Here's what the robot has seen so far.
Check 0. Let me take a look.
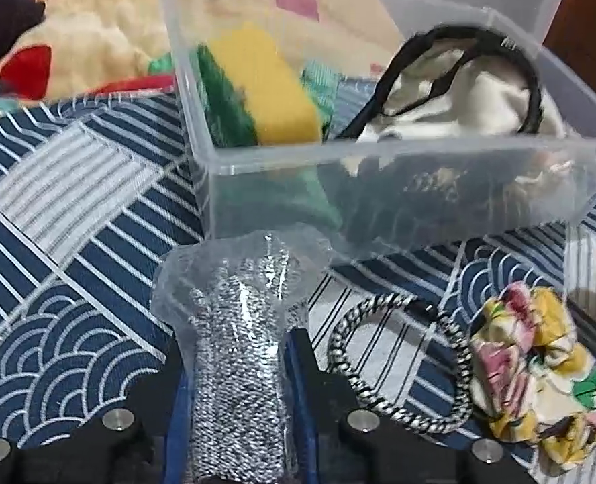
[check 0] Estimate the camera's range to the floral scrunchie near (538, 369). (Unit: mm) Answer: Around 147 millimetres.
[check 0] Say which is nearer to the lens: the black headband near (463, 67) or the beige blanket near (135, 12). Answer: The black headband.
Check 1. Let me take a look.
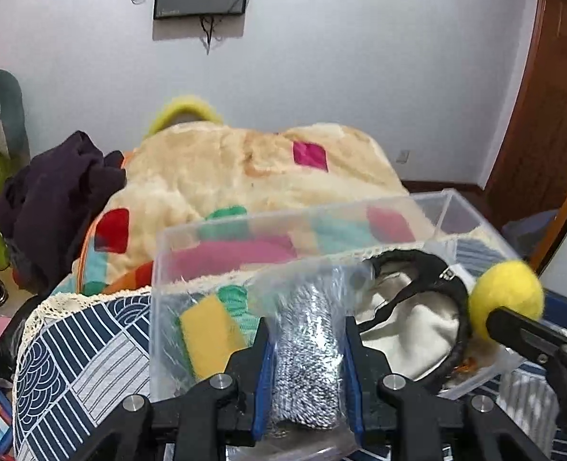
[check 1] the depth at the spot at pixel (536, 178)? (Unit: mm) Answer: Around 1439 millimetres.
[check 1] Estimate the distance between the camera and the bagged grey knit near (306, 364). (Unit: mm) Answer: Around 99 millimetres.
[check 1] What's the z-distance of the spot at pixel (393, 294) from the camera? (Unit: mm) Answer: Around 165 millimetres.
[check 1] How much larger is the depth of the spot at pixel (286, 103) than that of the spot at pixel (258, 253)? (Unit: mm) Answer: Around 1139 millimetres.
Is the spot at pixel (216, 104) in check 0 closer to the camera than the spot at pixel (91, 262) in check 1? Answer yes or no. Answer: Yes.
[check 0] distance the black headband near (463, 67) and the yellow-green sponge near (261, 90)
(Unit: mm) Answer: Around 118 millimetres.
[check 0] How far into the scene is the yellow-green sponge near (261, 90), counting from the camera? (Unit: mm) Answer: Around 143 millimetres.
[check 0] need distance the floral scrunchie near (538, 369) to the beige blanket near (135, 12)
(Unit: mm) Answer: Around 637 millimetres.
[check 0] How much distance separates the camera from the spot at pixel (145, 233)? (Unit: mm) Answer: Around 173 millimetres.
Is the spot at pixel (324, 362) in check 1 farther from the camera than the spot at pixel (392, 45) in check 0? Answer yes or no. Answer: No.
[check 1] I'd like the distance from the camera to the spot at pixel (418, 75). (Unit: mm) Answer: Around 1381 millimetres.
